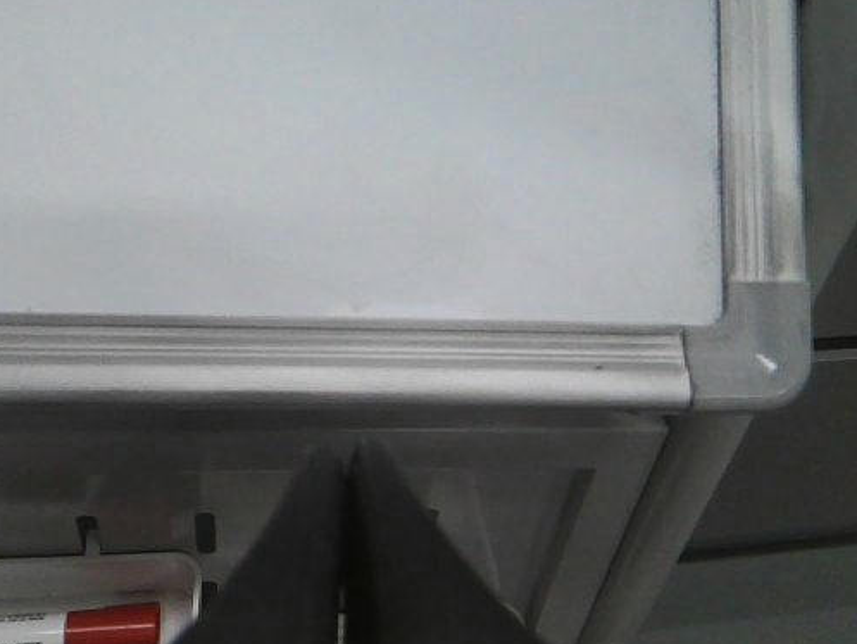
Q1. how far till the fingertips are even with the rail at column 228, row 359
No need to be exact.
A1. Approximately 3 in

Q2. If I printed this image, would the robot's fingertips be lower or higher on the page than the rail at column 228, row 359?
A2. Lower

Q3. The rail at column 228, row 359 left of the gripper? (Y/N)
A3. Y

